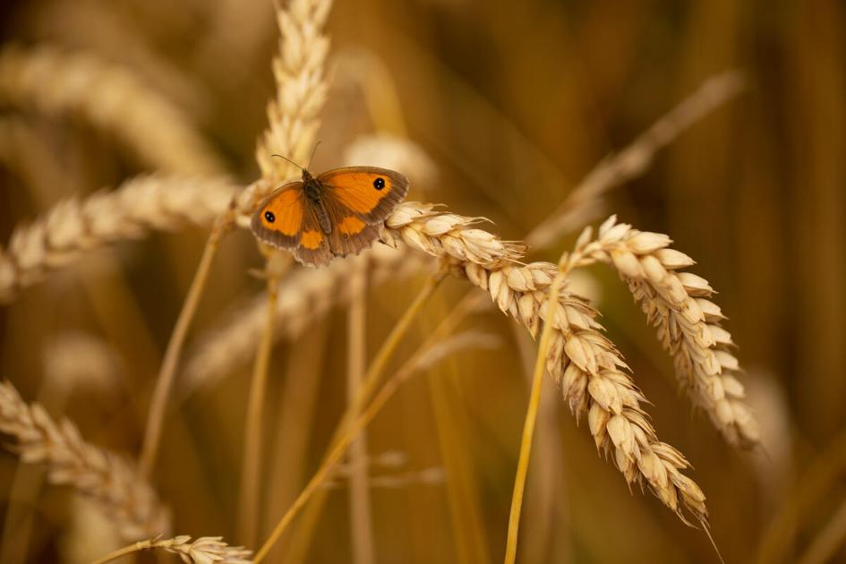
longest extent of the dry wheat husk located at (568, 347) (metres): 0.08
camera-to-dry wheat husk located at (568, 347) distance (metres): 0.14
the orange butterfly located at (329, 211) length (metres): 0.04
